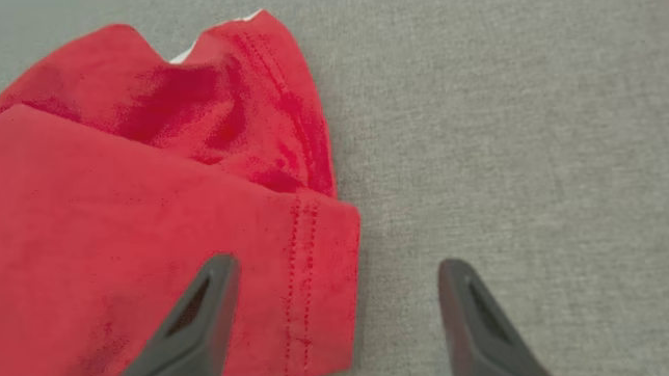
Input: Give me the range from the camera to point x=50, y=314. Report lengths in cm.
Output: 14.7 cm
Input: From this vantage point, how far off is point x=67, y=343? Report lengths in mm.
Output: 143 mm
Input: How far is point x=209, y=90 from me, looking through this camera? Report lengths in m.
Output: 0.185 m
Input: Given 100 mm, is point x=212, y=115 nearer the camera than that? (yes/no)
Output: no
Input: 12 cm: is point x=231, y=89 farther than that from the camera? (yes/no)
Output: yes
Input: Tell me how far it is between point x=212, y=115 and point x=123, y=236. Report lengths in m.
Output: 0.055 m
